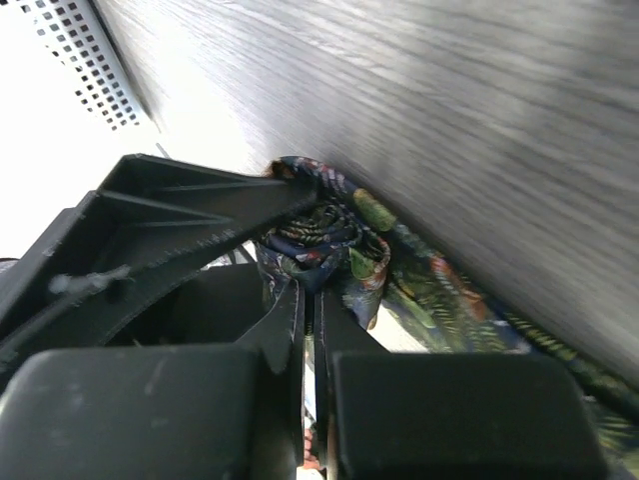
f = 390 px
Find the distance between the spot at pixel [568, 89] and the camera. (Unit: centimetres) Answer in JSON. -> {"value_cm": 6.9}
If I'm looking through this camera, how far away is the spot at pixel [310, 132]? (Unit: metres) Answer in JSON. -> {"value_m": 0.160}
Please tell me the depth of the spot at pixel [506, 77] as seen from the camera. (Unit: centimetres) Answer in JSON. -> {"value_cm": 7.7}
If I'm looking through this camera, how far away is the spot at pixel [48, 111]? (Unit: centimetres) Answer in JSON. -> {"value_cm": 44.8}
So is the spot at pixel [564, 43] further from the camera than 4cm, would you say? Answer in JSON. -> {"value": true}
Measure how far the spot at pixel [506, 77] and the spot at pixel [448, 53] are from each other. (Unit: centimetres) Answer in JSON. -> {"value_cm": 1.5}
